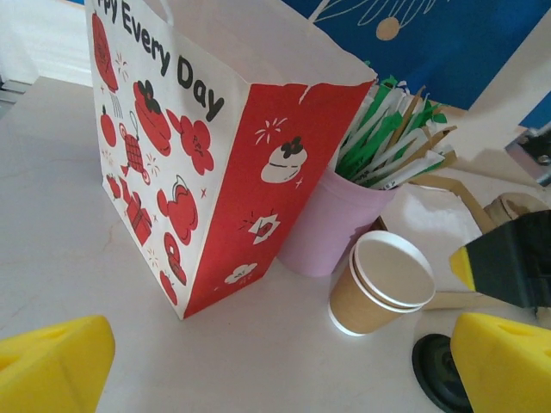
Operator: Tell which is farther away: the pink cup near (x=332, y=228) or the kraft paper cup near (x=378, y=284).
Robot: The pink cup
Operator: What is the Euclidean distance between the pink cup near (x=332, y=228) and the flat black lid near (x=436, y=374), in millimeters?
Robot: 199 millimeters
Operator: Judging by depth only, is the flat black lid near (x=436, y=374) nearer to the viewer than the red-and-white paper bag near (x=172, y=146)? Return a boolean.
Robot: False
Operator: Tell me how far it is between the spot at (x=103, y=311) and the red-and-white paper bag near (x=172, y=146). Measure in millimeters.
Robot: 191 millimeters
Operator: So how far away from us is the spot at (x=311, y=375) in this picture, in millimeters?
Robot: 344 millimeters
